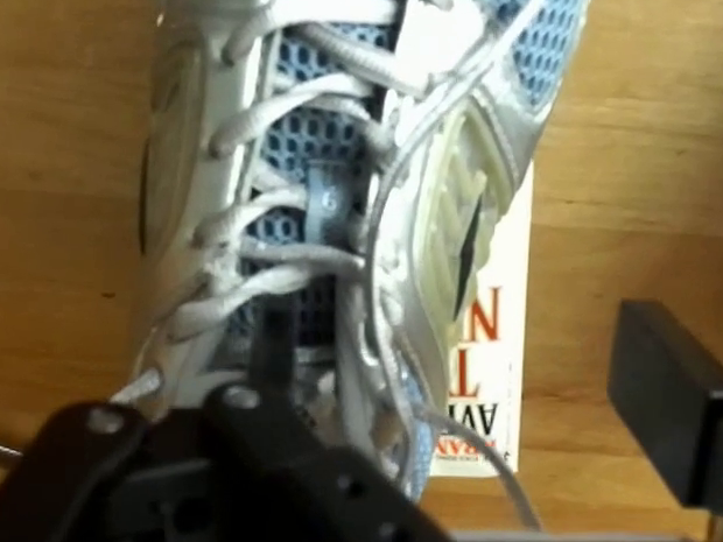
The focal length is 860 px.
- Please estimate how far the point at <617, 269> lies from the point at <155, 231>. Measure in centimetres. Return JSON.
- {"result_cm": 21.2}
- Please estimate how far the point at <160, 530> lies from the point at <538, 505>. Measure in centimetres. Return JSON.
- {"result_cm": 31.7}
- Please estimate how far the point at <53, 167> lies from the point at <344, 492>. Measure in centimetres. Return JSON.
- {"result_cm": 25.1}
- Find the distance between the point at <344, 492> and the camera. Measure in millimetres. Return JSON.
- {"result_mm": 94}
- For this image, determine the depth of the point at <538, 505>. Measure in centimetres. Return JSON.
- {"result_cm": 40.4}
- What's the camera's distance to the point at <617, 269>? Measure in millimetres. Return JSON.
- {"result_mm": 331}
